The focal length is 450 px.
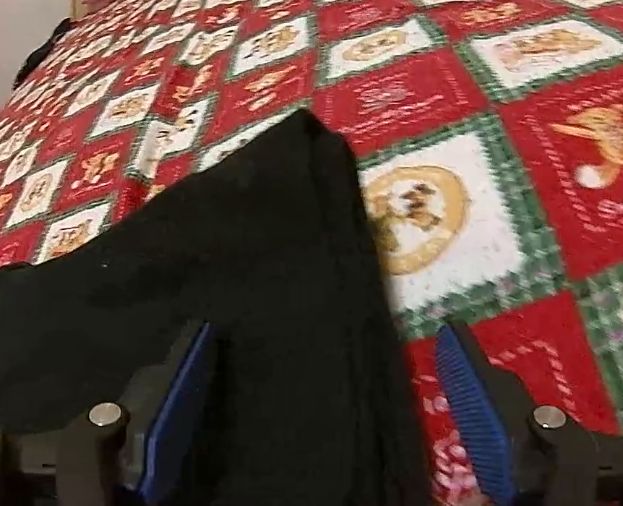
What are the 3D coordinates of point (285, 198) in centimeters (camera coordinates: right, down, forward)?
(-1.0, -2.1, 17.1)

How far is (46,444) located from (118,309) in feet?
0.381

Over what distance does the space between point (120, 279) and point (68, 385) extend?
5.4 centimetres

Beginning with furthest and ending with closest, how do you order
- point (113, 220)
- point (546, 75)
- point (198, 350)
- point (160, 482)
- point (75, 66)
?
point (75, 66)
point (113, 220)
point (546, 75)
point (198, 350)
point (160, 482)

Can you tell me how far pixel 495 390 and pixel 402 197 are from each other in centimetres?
9.5

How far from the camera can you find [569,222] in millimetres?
119

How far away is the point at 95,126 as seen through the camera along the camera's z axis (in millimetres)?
437

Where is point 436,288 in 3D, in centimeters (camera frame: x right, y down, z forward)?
(3.8, 1.1, 13.2)

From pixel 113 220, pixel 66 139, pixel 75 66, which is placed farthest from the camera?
pixel 75 66

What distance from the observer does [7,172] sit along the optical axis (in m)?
0.492

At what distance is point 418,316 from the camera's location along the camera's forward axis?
0.130 meters

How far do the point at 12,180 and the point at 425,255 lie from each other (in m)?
0.536

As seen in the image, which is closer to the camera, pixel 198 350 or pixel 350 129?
pixel 198 350

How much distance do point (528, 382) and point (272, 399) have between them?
0.072 m

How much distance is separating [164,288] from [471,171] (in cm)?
12.9

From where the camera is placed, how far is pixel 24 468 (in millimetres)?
63

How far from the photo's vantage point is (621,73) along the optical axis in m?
0.149

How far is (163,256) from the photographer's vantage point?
18.0cm

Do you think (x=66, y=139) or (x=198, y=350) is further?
(x=66, y=139)

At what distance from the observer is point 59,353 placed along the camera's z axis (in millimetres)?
178

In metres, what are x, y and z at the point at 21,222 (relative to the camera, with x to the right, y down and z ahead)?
(-0.291, -0.023, 0.376)

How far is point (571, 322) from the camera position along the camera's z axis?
0.104m

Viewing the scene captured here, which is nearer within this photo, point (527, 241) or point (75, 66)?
point (527, 241)
